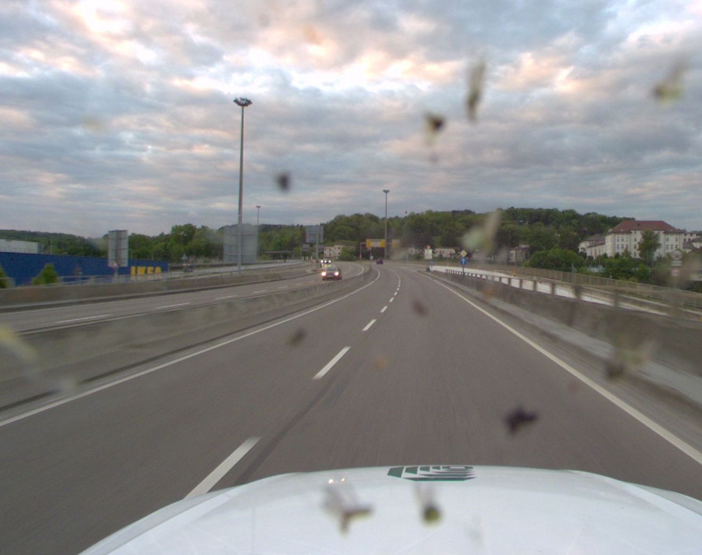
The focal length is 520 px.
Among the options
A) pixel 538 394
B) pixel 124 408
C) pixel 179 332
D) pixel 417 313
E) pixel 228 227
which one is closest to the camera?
pixel 538 394

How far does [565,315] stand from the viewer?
39.0 feet

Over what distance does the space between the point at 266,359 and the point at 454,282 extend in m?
33.4

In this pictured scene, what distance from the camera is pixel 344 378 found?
747cm

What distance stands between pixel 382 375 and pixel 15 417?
4276 mm

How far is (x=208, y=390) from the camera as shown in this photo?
716 cm

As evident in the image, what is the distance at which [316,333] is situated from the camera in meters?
13.2

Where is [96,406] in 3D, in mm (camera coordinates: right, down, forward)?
(-2872, 1466, 6580)

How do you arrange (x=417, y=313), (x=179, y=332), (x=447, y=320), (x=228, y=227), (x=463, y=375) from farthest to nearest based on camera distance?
(x=228, y=227) > (x=417, y=313) > (x=447, y=320) > (x=179, y=332) > (x=463, y=375)

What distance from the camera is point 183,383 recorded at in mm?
7765

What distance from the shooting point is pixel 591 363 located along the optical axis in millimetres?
7831

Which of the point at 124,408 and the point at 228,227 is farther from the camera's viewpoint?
the point at 228,227

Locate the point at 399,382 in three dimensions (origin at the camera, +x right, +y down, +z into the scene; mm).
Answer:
(712, 1412, 7181)

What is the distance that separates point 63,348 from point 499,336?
27.0 ft

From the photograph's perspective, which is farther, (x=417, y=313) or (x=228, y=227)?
(x=228, y=227)

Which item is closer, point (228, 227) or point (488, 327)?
point (488, 327)

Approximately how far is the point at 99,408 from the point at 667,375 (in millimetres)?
6664

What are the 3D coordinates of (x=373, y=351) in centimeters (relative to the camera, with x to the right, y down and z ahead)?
(48, 137, 985)

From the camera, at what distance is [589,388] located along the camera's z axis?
20.7 ft

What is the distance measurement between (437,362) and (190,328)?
690 centimetres

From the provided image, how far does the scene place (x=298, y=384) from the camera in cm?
723

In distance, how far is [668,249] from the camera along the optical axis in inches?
1139

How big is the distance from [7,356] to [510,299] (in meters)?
16.0
